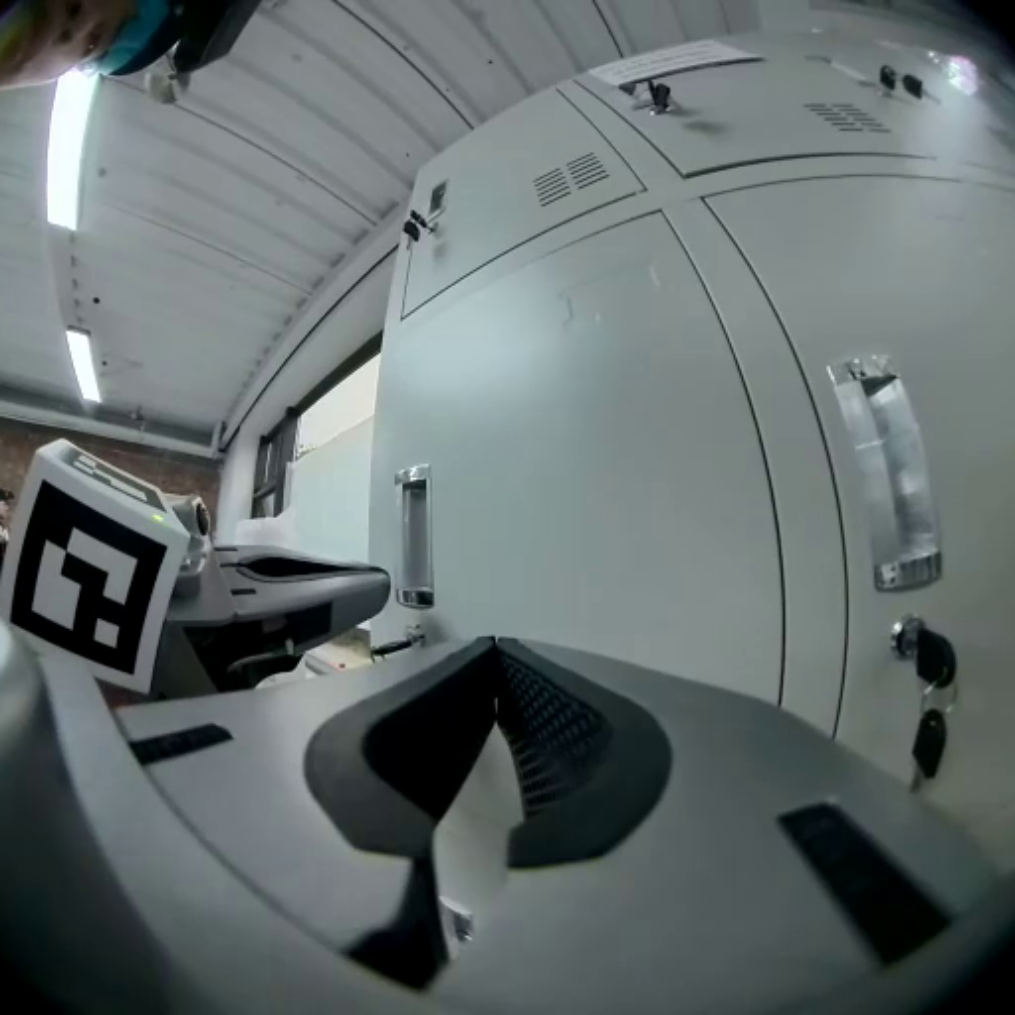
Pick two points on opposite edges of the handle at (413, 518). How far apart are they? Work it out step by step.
Actual size ≈ 11.1 cm
Edges: (413, 466), (415, 607)
Apparent size = √((415 - 413)² + (607 - 466)²) = 141 px
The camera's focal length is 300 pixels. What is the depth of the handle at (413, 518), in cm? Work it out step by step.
Depth = focal length · actual size / apparent size = 300 · 11.1 / 141 = 23.6 cm
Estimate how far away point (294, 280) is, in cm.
152.0
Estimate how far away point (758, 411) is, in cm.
11.5
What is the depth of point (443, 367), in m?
0.237
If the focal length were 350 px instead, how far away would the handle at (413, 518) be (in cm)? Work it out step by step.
Depth = focal length · actual size / apparent size = 350 · 11.1 / 141 = 27.6 cm
